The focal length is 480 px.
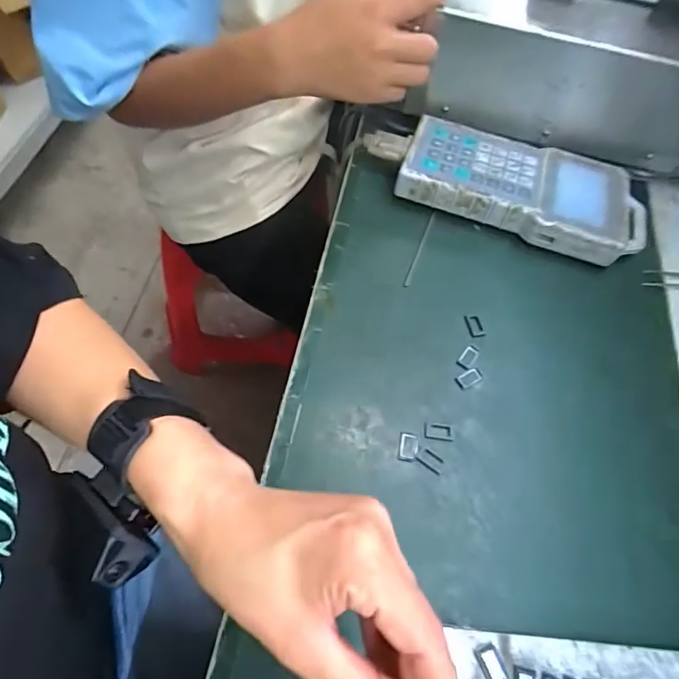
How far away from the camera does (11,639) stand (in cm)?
21.7

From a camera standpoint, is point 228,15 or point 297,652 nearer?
point 297,652

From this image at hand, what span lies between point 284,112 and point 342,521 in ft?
1.810

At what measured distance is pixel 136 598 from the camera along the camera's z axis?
391mm

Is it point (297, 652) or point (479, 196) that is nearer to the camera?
point (297, 652)

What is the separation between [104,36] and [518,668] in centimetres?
59.1

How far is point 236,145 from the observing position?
59.0 cm

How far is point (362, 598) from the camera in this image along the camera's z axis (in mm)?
182

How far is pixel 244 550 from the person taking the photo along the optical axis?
20.0 cm

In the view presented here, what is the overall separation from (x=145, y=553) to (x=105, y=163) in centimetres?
134.1

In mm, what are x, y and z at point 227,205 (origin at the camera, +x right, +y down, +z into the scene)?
(-144, -173, 623)

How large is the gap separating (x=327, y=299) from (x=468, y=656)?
0.838 feet

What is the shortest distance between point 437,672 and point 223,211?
0.567 metres

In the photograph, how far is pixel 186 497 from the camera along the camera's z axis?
22.5 centimetres

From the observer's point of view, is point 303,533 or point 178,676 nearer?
point 303,533

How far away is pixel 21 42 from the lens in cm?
103.4

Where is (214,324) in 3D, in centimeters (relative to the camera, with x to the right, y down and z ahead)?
(-31.0, -3.6, 119.6)

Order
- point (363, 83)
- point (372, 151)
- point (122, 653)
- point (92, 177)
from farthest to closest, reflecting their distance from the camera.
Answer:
point (92, 177) > point (372, 151) > point (363, 83) > point (122, 653)

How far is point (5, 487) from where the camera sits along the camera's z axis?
0.227m

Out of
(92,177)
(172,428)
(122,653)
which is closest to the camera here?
(172,428)

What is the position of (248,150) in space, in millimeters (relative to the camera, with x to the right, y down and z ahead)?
(-111, -233, 592)

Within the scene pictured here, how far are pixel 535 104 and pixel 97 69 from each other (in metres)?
0.416

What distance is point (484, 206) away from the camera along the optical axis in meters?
0.423
